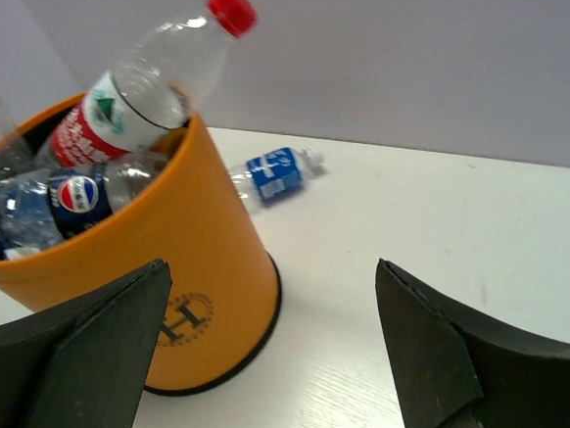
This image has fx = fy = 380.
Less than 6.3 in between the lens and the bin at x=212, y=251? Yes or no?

No.

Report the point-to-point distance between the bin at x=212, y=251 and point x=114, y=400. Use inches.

8.4 in.

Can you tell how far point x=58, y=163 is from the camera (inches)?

12.2 in.

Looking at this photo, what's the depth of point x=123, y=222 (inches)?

9.5 in.

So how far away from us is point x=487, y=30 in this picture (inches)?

17.3 in.

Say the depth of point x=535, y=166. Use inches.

20.6 in.

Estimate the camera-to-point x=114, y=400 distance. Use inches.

4.0 in.

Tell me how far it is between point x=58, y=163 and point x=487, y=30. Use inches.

18.4 in.

